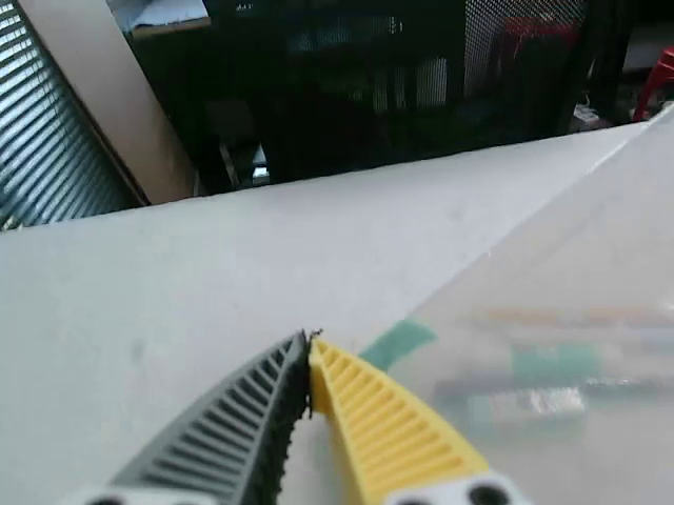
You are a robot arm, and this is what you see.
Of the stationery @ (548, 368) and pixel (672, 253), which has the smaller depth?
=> the stationery @ (548, 368)
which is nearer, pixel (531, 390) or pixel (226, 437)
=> pixel (226, 437)
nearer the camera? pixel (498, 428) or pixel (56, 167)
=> pixel (498, 428)
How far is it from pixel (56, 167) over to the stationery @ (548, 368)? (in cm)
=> approximately 87.7 centimeters
